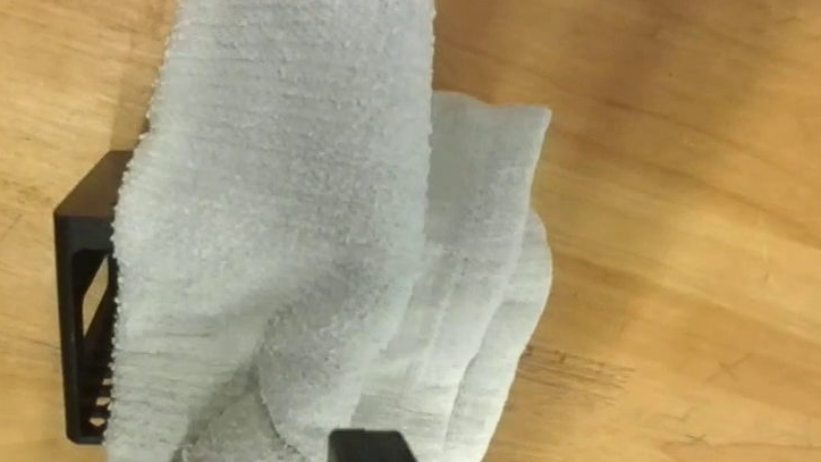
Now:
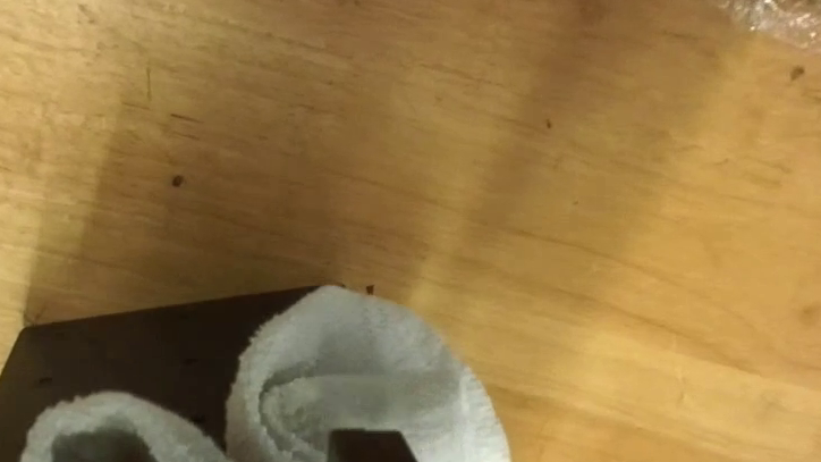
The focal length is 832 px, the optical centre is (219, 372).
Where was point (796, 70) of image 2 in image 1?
out of view
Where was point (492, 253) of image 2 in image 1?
[584, 124]
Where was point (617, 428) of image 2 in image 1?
[699, 307]
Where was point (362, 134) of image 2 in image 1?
[464, 1]
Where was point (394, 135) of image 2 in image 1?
[494, 3]
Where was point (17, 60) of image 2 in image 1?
out of view
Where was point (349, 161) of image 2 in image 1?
[450, 28]
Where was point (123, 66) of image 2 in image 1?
out of view
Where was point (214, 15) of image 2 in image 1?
out of view
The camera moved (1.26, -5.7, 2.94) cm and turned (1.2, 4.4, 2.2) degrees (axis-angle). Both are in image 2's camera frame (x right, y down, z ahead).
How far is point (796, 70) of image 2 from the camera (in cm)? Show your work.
In image 1: out of view, so can't triangulate
Estimated depth ≈ 33.1 cm
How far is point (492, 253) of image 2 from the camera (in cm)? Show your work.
In image 1: (584, 124)
Lens distortion: small
With the camera's turn undone = (584, 124) rotated by (-1.2, -4.4, -2.2) degrees = (499, 138)
Parallax in y = 138 − 253 = -115 px
Pixels from centre = 138 − 372 = -234 px
Depth = (focal length × move down − pixels from centre × move ahead) / parallax = (832 × (-5.7) − (-234) × 2.94) / (-115) = (-4742.4 − (-687.96)) / (-115) = -4054.44 / (-115) = 35.3 cm
